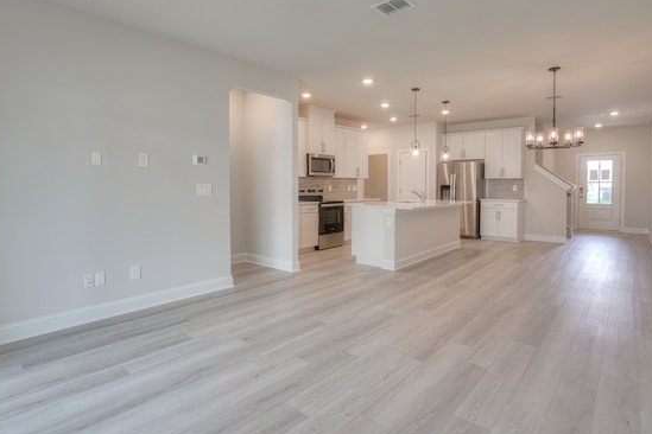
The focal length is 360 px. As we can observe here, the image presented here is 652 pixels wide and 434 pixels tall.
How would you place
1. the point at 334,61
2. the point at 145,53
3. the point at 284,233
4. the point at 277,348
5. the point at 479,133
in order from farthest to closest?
the point at 479,133
the point at 284,233
the point at 334,61
the point at 145,53
the point at 277,348

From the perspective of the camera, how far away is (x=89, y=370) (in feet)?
7.95

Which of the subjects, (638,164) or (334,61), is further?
(638,164)

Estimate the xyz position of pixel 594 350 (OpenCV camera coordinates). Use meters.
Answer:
(2.03, 1.01, 2.82)

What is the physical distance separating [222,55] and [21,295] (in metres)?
3.11

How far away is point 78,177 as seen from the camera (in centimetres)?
311

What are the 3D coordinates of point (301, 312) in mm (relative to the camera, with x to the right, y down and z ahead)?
(-250, 936, 3552)

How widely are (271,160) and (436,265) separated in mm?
3026

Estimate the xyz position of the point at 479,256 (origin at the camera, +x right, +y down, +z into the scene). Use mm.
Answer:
(2656, 686, 6386)

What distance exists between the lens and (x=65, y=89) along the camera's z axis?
302cm

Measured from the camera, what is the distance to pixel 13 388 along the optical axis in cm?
221

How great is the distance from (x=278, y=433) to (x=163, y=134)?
304 centimetres

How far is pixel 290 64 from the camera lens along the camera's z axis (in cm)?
454

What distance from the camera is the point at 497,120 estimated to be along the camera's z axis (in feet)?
27.9

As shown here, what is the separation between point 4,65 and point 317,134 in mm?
4834

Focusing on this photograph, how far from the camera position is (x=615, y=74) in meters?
4.99

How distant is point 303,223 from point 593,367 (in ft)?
15.3

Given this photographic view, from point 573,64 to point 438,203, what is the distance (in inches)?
110

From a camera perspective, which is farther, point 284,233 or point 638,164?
point 638,164

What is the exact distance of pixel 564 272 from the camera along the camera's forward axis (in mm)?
5309

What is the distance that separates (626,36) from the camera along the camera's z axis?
3724mm

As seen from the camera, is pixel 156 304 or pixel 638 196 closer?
pixel 156 304

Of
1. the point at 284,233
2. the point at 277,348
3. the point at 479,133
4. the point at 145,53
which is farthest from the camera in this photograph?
the point at 479,133
